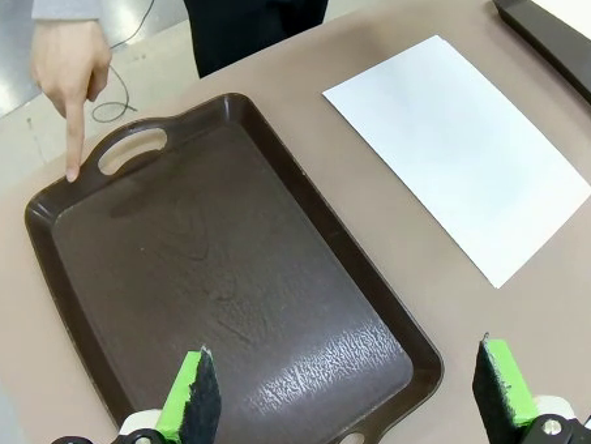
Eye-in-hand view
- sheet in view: yes
